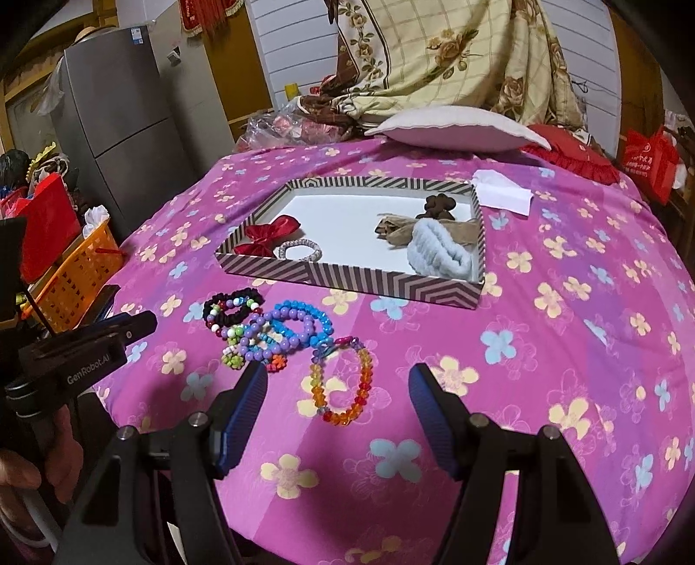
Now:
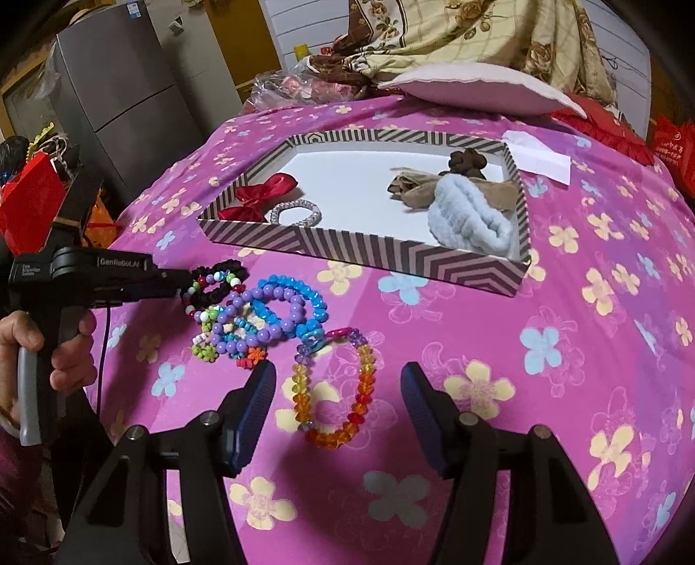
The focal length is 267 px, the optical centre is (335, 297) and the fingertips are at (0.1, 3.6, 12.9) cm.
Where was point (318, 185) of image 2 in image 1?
[317, 226]
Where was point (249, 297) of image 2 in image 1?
[269, 317]
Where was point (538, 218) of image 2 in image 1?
[498, 247]
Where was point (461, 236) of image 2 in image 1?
[433, 266]
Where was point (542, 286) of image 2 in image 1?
[499, 299]
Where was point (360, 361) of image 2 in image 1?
[360, 360]
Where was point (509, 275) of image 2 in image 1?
[469, 293]
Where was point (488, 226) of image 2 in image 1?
[452, 258]
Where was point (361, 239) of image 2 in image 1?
[357, 271]
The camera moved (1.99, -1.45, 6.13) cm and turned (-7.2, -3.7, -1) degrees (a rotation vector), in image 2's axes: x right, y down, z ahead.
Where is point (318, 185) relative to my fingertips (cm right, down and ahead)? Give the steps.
Match in image 1: (317, 226)
Lens distortion: small
With the camera's turn undone = (317, 226) rotated by (7.2, 3.7, 1) degrees = (335, 189)
Disparity in x = 335 - 318 = 17 px
Pixels from centre = 335 - 335 = 0 px
Depth = (focal length × move right - pixels from centre × move ahead) / disparity = (267 × 1.99 - 0 × 6.13) / 17 = (531.33 - 0) / 17 = 531.33 / 17 = 31.3 cm
Right of the camera ≈ -2.1 cm
Down from the camera ≈ -14.0 cm
Offset = (right, down, depth) - fingertips = (-2.1, -14.0, 31.3) - (0.1, 3.6, 12.9) = (-2.2, -17.6, 18.4) cm
If I closed now, would that point be between the fingertips? no
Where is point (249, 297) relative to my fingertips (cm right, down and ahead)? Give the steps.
Match in image 1: (269, 317)
Lens distortion: small
With the camera's turn undone = (269, 317) rotated by (7.2, 3.7, 1) degrees = (287, 282)
Disparity in x = 287 - 249 = 38 px
Pixels from centre = 287 - 335 = -48 px
Depth = (focal length × move right - pixels from centre × move ahead) / disparity = (267 × 1.99 - (-48) × 6.13) / 38 = (531.33 - (-294.24)) / 38 = 825.57 / 38 = 21.7 cm
Right of the camera ≈ -7.3 cm
Down from the camera ≈ 0.0 cm
Offset = (right, down, depth) - fingertips = (-7.3, 0.0, 21.7) - (0.1, 3.6, 12.9) = (-7.4, -3.6, 8.8) cm
If I closed now, would that point be between the fingertips? no
